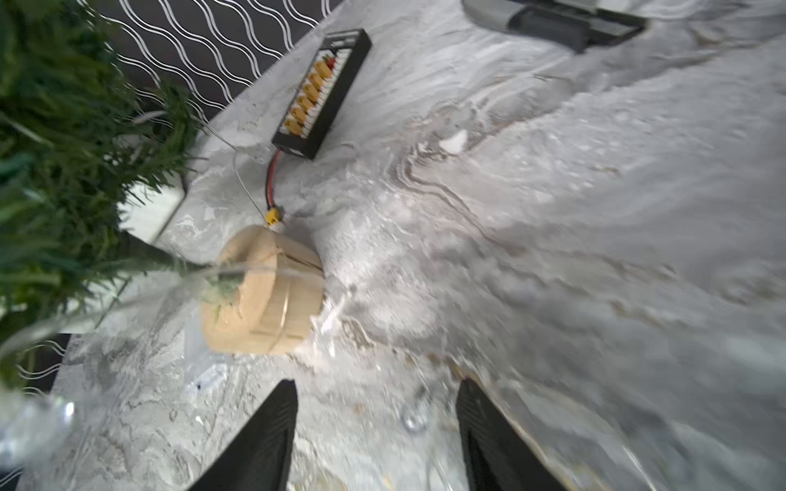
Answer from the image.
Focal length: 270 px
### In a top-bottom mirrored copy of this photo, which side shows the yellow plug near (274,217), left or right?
Left

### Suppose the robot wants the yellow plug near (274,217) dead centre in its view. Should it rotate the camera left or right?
Left

